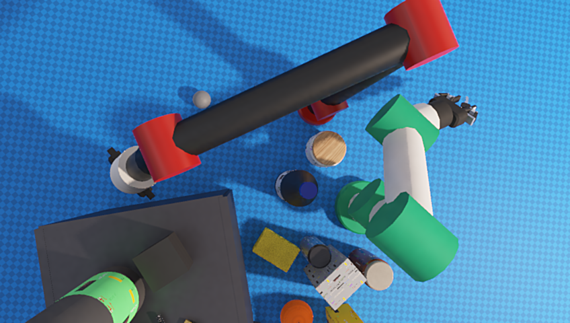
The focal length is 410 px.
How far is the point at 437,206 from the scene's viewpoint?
3.447 ft

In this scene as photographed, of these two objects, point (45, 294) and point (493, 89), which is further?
point (493, 89)

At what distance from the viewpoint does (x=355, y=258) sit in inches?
38.03

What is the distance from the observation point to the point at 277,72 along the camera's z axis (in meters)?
1.020

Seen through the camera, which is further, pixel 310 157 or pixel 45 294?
pixel 310 157

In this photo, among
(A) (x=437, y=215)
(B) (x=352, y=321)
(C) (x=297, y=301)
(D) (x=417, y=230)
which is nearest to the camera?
(D) (x=417, y=230)

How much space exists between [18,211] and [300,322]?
70.5 centimetres

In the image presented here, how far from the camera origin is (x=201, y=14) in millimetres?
1005

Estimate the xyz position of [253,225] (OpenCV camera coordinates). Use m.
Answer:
(-0.077, 0.157, 1.001)

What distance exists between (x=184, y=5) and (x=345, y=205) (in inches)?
24.90

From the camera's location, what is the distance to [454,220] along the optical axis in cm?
105.4

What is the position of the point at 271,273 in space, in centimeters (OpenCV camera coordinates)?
(-3.2, 27.7, 100.2)

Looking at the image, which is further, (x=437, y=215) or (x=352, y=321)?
(x=437, y=215)

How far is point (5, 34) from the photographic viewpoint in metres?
0.956

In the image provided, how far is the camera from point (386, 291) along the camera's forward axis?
3.377 feet

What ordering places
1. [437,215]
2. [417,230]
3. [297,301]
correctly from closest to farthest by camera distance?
[417,230], [297,301], [437,215]

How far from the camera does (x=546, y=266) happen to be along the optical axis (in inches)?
42.36

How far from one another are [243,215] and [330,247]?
226mm

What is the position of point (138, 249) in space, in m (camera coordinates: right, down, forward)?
(-0.237, 0.142, 0.656)

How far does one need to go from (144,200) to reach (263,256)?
1.040ft

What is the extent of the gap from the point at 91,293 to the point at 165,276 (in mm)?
115

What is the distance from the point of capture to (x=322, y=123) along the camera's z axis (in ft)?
3.261

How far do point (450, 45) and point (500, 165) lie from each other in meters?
0.656
